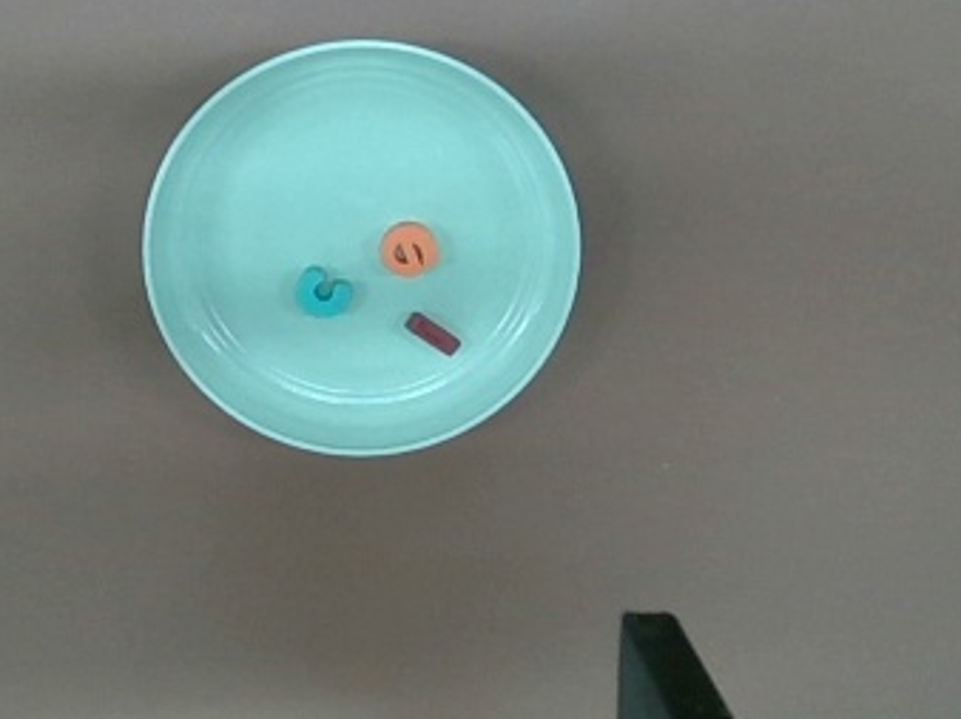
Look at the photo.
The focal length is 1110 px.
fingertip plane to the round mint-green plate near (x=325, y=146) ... 348 mm.
